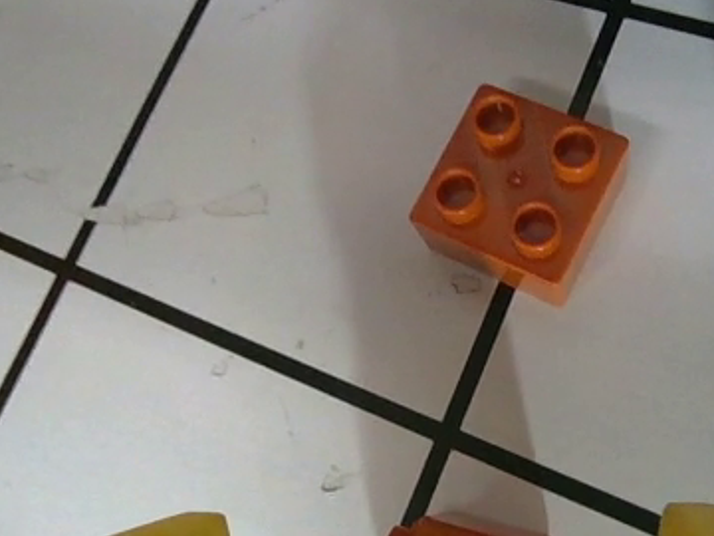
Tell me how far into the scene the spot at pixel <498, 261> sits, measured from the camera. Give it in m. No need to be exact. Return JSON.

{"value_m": 0.14}

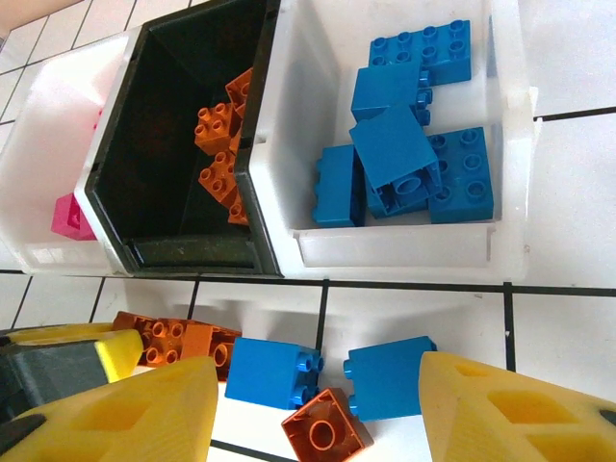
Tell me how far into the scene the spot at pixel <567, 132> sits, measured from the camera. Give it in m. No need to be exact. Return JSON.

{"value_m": 0.21}

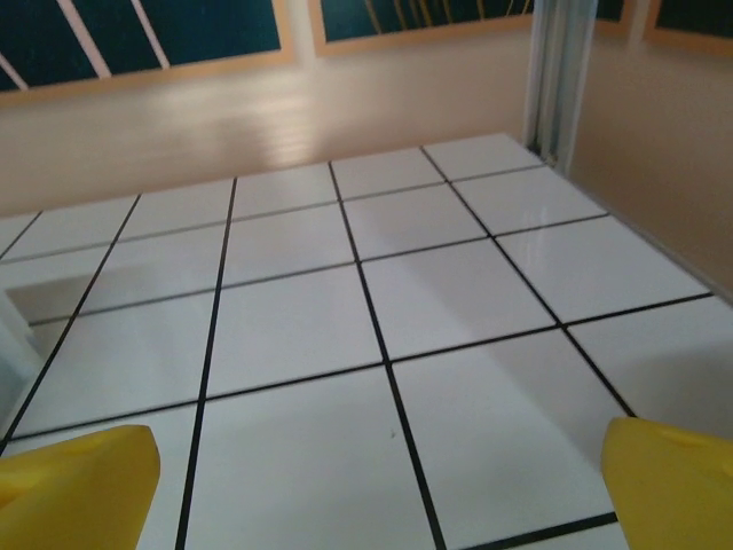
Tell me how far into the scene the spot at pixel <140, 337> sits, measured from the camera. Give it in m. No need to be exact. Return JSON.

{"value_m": 0.28}

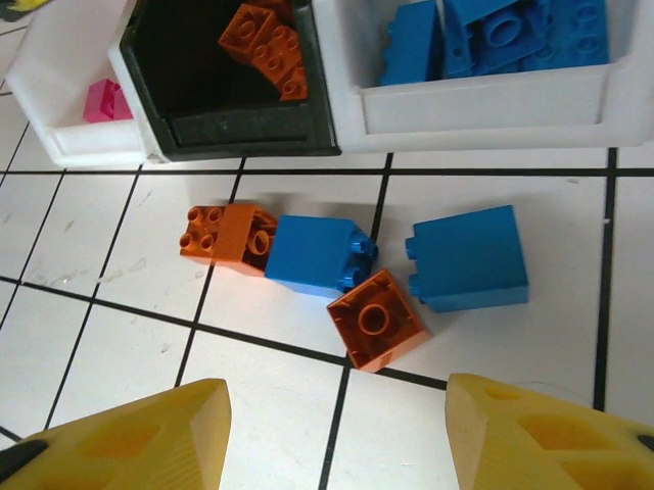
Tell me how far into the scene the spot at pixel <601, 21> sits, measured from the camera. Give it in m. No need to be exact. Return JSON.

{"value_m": 0.17}

